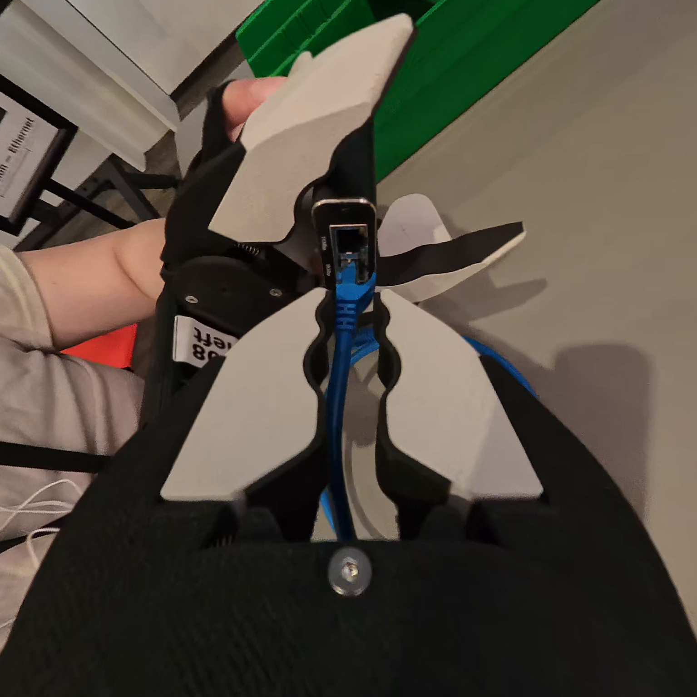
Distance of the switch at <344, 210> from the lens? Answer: approximately 115 mm
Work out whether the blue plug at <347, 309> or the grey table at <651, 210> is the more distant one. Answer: the grey table
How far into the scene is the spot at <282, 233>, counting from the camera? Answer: approximately 137 mm
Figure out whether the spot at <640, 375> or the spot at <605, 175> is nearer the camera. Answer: the spot at <640, 375>
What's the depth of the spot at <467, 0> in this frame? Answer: approximately 226 mm
